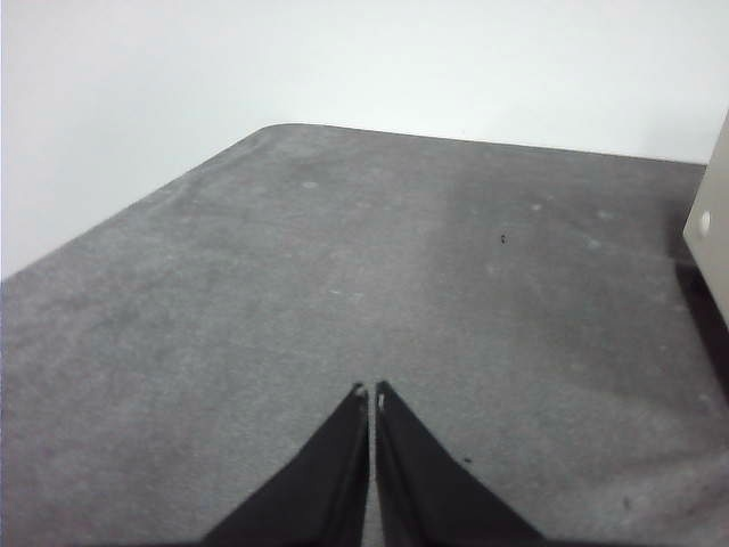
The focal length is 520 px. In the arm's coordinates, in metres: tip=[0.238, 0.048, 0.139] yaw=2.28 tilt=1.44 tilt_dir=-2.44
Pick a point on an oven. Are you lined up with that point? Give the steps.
Oven: at (712, 228)
Going straight down, the gripper lands: below the image
Gap right in the image ≈ 0.231 m
Gap up in the image ≈ 0.232 m
Image right, in the arm's axes = (cos(yaw), sin(yaw)) = (cos(2.28), sin(2.28)) = (-0.651, 0.759)
Image up, in the arm's axes = (-sin(yaw), cos(yaw)) = (-0.759, -0.651)
Move = gap right × image right + gap up × image up = 0.231 × (-0.651, 0.759) + 0.232 × (-0.759, -0.651) = (-0.326, 0.024) m
New position = tip + move = (0.238, 0.048) + (-0.326, 0.024) = (-0.088, 0.072) m
Length of the move = √((-0.326)² + 0.024²) = 0.327 m
Lined up (within 0.02 m)? 0.327 ≥ 0.02, so no
